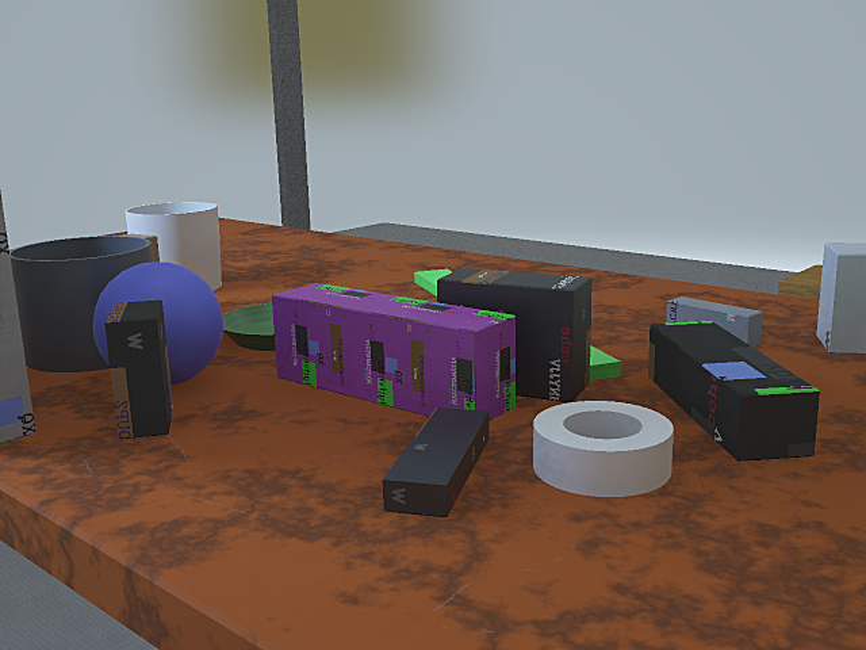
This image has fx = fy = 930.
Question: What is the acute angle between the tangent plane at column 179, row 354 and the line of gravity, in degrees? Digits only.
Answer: 15

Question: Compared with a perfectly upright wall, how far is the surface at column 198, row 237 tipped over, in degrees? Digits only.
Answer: 1

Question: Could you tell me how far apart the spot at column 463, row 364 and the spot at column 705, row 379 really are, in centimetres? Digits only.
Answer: 10.9

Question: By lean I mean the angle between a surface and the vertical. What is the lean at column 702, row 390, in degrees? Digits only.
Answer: 0

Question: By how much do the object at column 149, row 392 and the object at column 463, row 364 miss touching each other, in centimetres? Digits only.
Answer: 6.4

